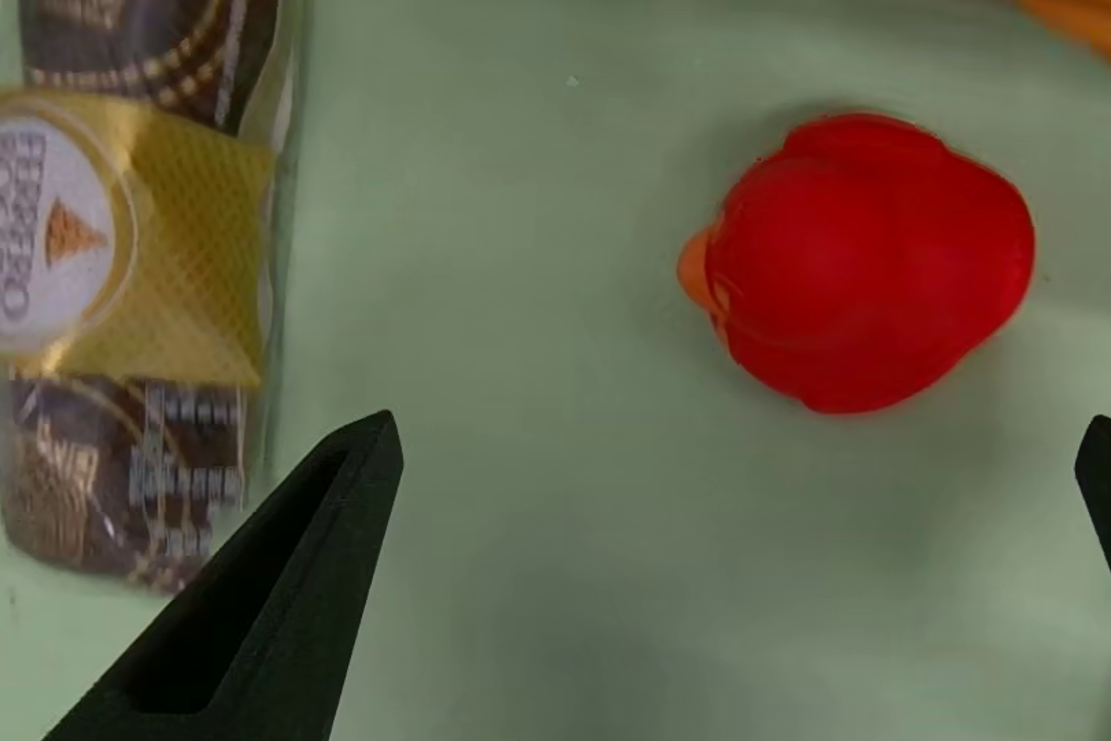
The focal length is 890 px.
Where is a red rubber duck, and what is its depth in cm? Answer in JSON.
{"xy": [866, 258], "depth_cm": 12.4}
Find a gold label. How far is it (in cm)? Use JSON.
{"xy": [124, 288], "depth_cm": 13.7}
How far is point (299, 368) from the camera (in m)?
0.169
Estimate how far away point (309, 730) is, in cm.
8.9
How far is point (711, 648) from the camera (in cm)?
16.6
